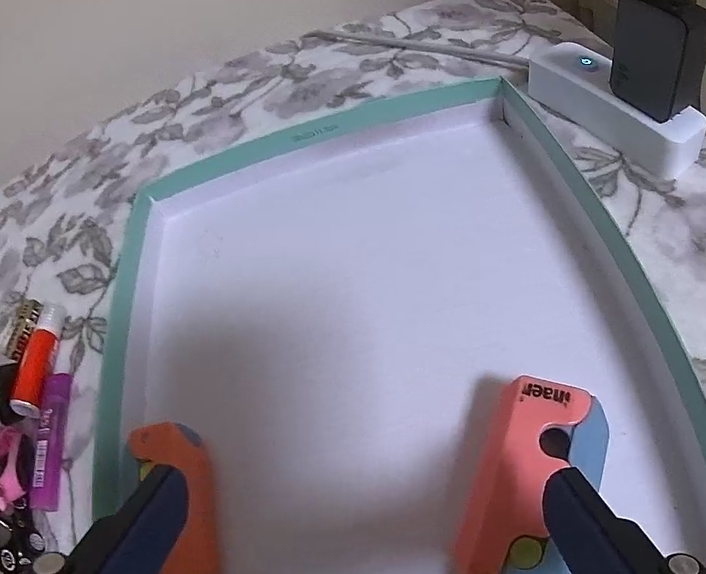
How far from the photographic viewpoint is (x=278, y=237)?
239 mm

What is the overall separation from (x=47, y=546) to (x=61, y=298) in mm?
167

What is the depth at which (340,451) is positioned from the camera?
0.166 m

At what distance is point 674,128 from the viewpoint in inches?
7.46

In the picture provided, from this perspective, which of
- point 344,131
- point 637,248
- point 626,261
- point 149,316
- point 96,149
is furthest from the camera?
point 96,149

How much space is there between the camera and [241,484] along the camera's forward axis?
16.6 cm

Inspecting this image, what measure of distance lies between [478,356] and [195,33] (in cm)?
41.8

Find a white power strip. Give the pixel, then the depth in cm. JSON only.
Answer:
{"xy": [620, 109], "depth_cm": 20.7}

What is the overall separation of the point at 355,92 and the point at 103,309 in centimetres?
22.4

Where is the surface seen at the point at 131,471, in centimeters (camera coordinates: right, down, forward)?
(-9.3, 7.4, 16.2)

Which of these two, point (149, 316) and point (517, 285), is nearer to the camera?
point (517, 285)

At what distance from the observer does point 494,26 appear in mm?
339

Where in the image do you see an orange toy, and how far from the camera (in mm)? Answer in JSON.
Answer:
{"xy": [200, 523], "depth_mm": 146}

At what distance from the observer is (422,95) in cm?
24.3

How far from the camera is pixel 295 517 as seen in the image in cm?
15.4

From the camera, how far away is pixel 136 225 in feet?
0.798

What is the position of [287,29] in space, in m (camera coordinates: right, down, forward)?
(-0.066, -0.264, 0.410)

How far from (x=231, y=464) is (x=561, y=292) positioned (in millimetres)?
156

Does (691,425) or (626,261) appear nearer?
(691,425)
